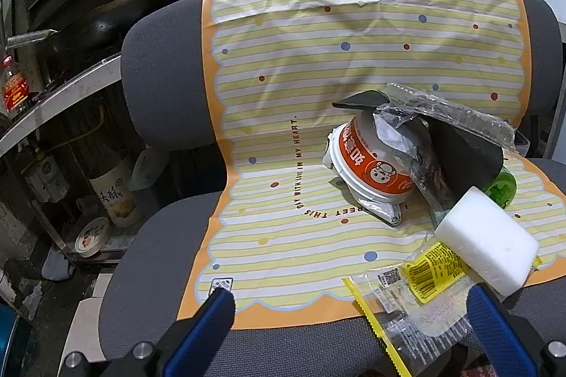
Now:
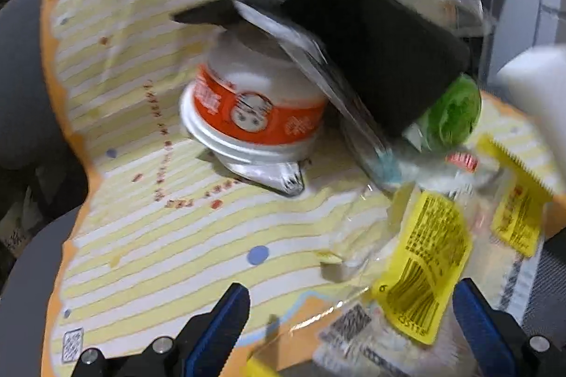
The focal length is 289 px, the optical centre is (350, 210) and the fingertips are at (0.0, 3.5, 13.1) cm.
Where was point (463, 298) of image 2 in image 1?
[479, 302]
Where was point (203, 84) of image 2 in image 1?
[352, 143]
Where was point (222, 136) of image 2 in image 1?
[360, 180]
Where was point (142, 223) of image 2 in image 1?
[285, 220]
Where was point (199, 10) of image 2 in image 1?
[355, 98]
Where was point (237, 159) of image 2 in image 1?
[365, 196]
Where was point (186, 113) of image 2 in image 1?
[334, 157]
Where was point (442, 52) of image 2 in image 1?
[489, 164]
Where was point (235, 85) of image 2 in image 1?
[376, 154]
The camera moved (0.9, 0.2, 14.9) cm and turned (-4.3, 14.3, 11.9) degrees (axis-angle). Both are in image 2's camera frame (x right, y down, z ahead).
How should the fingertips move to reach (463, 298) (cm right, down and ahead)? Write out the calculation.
Same point in image 1: (479, 302)
Lens distortion: too large to triangulate
Estimated depth ≈ 10.3 cm
Right of the camera ≈ 4.4 cm
Down from the camera ≈ 3.4 cm
From the fingertips = (right, down, depth) − fingertips = (4.4, 3.4, 10.3) − (0.0, 3.5, 13.1) = (4.4, -0.1, -2.8) cm
If I closed now, would that point be between the fingertips? maybe
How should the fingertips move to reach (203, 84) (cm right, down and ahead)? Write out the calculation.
Same point in image 1: (352, 143)
Lens distortion: too large to triangulate
Estimated depth ≈ 19.4 cm
Right of the camera ≈ -11.8 cm
Down from the camera ≈ -10.2 cm
From the fingertips = (right, down, depth) − fingertips = (-11.8, -10.2, 19.4) − (0.0, 3.5, 13.1) = (-11.8, -13.7, 6.3) cm
If I closed now, would that point be between the fingertips? no
